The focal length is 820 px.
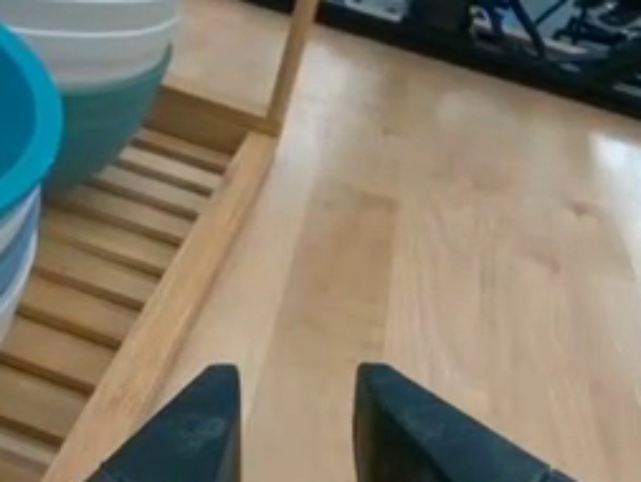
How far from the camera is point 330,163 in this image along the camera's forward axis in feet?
1.620

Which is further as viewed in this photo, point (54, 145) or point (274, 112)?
point (274, 112)

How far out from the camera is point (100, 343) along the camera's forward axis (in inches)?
11.62

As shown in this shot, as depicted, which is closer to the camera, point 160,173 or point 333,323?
point 333,323

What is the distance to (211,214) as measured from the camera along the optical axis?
1.226ft

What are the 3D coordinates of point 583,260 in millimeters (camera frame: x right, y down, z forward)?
(145, 11, 477)

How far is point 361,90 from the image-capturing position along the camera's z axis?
610mm

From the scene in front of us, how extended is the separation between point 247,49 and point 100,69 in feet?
1.062

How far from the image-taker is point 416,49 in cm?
71.9

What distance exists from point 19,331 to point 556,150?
1.429 feet

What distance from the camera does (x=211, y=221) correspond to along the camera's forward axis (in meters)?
0.369

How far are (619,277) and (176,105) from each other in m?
0.262

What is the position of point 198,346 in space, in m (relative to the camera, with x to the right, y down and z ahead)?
(-0.049, 0.041, 0.318)

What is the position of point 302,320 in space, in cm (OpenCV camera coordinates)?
(-0.9, 3.4, 35.3)

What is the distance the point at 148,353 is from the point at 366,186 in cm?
22.6

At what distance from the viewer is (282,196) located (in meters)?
0.441

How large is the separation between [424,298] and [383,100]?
9.72 inches

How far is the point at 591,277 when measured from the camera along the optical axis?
46.2cm

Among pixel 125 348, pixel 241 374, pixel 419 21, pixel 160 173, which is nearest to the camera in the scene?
pixel 125 348

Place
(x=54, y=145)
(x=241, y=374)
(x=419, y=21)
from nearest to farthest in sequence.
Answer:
1. (x=54, y=145)
2. (x=241, y=374)
3. (x=419, y=21)

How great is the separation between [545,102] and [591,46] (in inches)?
4.51

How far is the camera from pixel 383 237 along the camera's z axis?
1.433 feet

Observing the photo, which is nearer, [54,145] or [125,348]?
[54,145]
